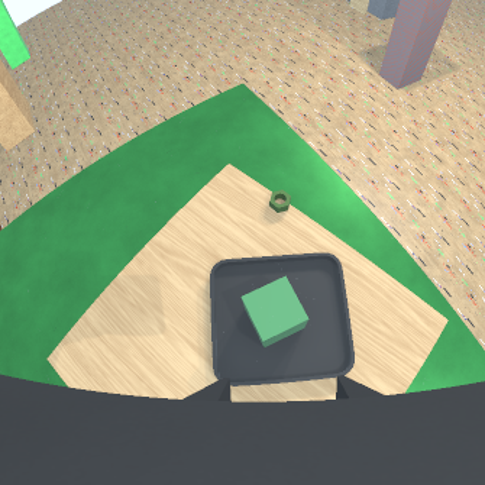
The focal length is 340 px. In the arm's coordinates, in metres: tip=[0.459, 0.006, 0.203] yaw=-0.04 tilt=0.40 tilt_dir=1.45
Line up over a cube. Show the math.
Cube: at (275, 311)
Where the gripper would land: (275, 392)
Gap right in the image ≈ 0.001 m
Gap up in the image ≈ 0.082 m
Image right, in the arm's axes = (cos(yaw), sin(yaw)) = (cos(-0.04), sin(-0.04)) = (0.999, -0.040)
Image up, in the arm's axes = (-sin(yaw), cos(yaw)) = (0.040, 0.999)
Move = gap right × image right + gap up × image up = 0.001 × (0.999, -0.040) + 0.082 × (0.040, 0.999) = (0.004, 0.082) m
Target = tip + move = (0.459, 0.006) + (0.004, 0.082) = (0.463, 0.088) m
Distance to move = √(0.004² + 0.082²) = 0.082 m
Already lined up (within 0.02 m)? 0.082 ≥ 0.02, so no
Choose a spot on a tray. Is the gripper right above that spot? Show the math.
Tray: at (296, 351)
Where the gripper would land: (275, 392)
Gap right in the image ≈ 0.024 m
Gap up in the image ≈ 0.047 m
Image right, in the arm's axes = (cos(yaw), sin(yaw)) = (cos(-0.04), sin(-0.04)) = (0.999, -0.040)
Image up, in the arm's axes = (-sin(yaw), cos(yaw)) = (0.040, 0.999)
Move = gap right × image right + gap up × image up = 0.024 × (0.999, -0.040) + 0.047 × (0.040, 0.999) = (0.026, 0.046) m
Target = tip + move = (0.459, 0.006) + (0.026, 0.046) = (0.485, 0.052) m
Distance to move = √(0.026² + 0.046²) = 0.053 m
Lined up (within 0.02 m)? 0.053 ≥ 0.02, so no
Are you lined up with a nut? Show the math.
Nut: at (281, 196)
Where the gripper would land: (275, 392)
Gap right in the image ≈ 0.012 m
Gap up in the image ≈ 0.251 m
Image right, in the arm's axes = (cos(yaw), sin(yaw)) = (cos(-0.04), sin(-0.04)) = (0.999, -0.040)
Image up, in the arm's axes = (-sin(yaw), cos(yaw)) = (0.040, 0.999)
Move = gap right × image right + gap up × image up = 0.012 × (0.999, -0.040) + 0.251 × (0.040, 0.999) = (0.022, 0.250) m
Target = tip + move = (0.459, 0.006) + (0.022, 0.250) = (0.481, 0.256) m
Distance to move = √(0.022² + 0.250²) = 0.251 m
Lined up (within 0.02 m)? 0.251 ≥ 0.02, so no
